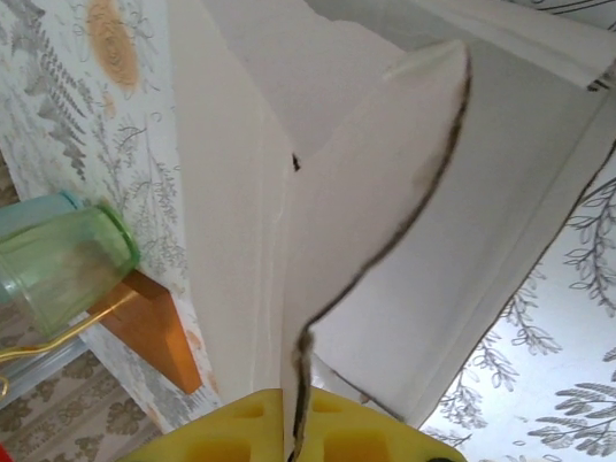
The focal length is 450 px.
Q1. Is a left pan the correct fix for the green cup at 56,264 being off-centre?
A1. yes

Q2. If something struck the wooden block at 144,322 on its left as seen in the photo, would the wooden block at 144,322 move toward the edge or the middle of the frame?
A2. the middle

